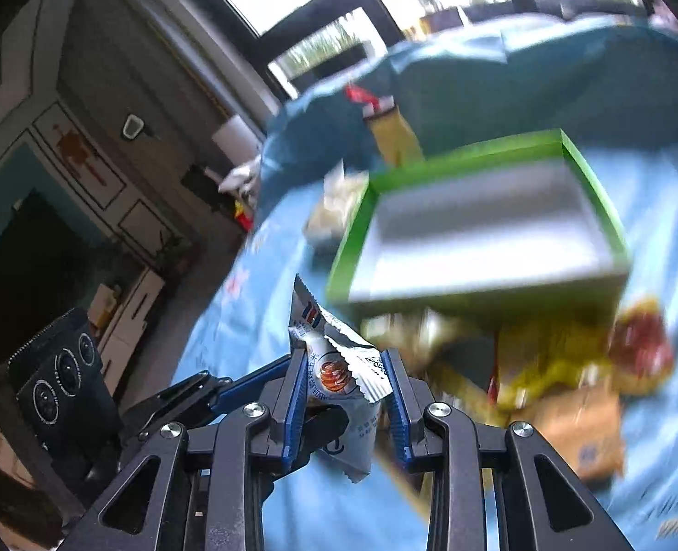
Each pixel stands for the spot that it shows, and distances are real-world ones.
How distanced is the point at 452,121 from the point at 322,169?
34.1 cm

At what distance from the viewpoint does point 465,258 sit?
28.9 centimetres

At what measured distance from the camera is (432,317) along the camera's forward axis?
0.656 ft

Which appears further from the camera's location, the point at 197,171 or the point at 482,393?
the point at 197,171

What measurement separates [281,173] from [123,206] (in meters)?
2.018

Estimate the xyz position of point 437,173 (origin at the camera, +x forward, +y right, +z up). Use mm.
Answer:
(315, 119, 125)

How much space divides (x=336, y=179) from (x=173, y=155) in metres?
1.659

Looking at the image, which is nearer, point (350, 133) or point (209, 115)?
point (350, 133)

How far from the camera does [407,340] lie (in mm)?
206

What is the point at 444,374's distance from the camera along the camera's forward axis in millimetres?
218

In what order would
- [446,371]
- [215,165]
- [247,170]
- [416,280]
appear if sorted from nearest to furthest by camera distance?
[446,371], [416,280], [247,170], [215,165]

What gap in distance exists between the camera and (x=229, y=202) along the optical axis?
134.3cm

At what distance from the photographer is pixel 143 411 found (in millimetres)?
138

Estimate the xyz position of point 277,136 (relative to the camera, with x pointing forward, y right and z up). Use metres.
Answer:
(0.720, -0.174, 0.392)

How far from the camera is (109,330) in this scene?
153.5 centimetres

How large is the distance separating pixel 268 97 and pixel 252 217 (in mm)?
818

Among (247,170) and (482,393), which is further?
(247,170)

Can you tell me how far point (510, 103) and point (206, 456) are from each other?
53.3 centimetres

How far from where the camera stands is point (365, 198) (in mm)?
360

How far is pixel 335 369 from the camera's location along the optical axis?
113mm

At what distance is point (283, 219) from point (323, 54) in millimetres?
1006

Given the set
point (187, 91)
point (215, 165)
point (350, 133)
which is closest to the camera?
point (350, 133)

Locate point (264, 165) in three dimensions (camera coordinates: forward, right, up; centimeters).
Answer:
(73.7, -21.0, 31.1)
